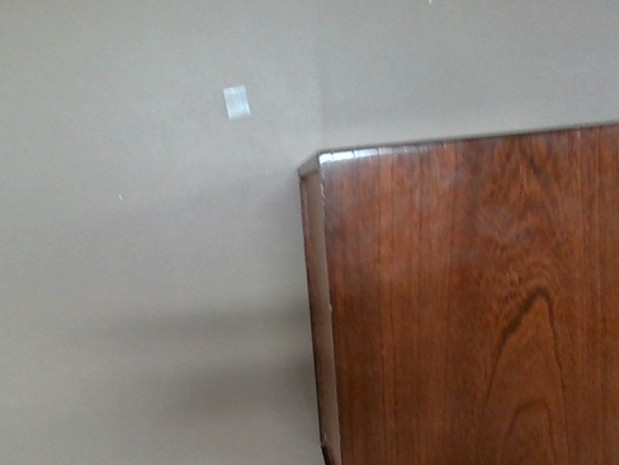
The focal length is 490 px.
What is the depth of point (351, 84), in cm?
52.7
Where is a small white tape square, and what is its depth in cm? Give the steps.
Location: (235, 97)
Edge pixels: (233, 86), (239, 117)
Apparent span = sqrt((239 - 233)**2 + (117 - 86)**2) = 32 px
True span ~ 3.3 cm
Depth = focal length * true span / apparent span = 490 * 3.3 / 32 = 50.5 cm
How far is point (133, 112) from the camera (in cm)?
53.2
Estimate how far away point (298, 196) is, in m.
0.552
